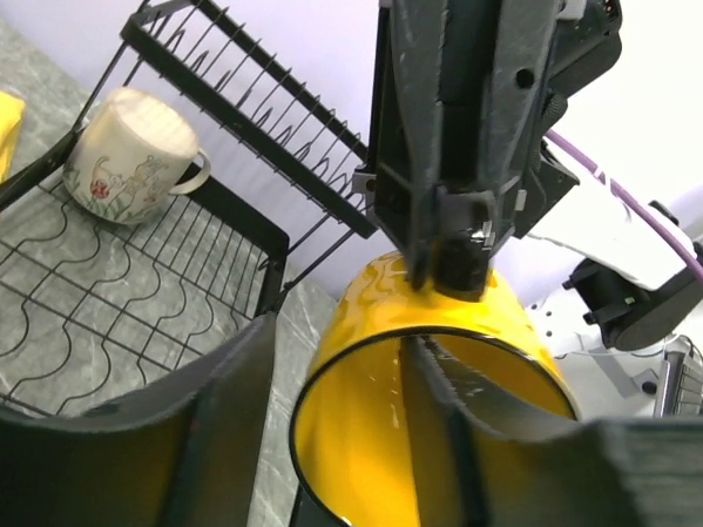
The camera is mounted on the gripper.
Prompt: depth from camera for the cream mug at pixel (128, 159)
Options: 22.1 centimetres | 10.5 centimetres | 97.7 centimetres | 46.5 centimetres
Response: 46.5 centimetres

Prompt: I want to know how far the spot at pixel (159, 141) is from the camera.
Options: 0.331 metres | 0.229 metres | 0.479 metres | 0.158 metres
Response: 0.479 metres

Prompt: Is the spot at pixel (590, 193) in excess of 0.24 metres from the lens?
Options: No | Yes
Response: Yes

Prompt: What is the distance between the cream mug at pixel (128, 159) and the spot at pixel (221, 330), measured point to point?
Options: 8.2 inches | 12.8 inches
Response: 8.2 inches

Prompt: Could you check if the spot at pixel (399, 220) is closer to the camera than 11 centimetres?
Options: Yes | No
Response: No

